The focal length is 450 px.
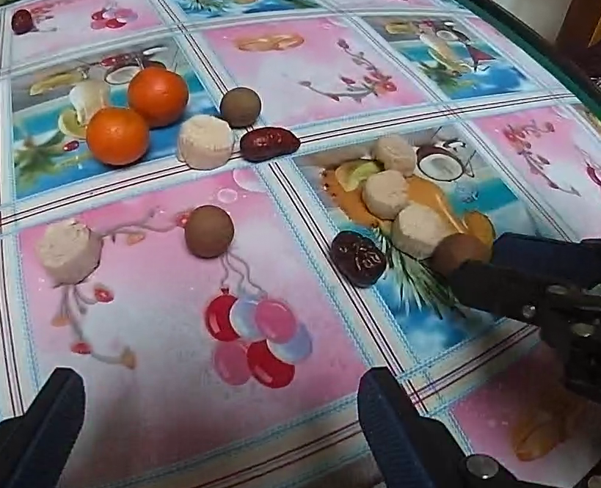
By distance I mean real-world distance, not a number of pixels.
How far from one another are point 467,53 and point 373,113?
16.3 centimetres

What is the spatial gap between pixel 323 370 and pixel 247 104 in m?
0.147

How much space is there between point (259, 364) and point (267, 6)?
31.5 centimetres

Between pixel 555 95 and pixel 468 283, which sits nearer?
pixel 468 283

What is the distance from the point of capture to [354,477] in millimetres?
145

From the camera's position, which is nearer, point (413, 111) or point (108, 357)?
point (108, 357)

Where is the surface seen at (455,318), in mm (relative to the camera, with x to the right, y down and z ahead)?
(71, 32, 194)

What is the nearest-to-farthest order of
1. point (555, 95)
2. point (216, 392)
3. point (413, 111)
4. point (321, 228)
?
point (216, 392)
point (321, 228)
point (413, 111)
point (555, 95)

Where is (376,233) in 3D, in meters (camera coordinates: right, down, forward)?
(0.037, -0.005, 0.216)

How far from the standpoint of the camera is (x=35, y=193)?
0.200 meters

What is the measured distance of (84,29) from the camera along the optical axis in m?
0.304

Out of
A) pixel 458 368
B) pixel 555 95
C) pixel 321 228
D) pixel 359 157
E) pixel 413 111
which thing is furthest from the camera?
pixel 555 95

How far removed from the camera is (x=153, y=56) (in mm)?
284

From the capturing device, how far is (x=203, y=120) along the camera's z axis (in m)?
0.224

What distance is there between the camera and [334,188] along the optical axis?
9.09 inches

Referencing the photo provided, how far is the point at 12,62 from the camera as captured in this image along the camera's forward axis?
0.270m

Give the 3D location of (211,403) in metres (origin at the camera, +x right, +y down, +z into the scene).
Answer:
(-0.031, 0.058, 0.155)

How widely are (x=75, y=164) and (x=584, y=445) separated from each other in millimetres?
288

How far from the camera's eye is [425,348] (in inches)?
7.17

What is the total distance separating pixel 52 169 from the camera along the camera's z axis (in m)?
0.211

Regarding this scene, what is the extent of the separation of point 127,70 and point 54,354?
20.0cm

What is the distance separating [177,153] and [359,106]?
0.401 feet

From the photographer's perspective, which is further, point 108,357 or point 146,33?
point 146,33
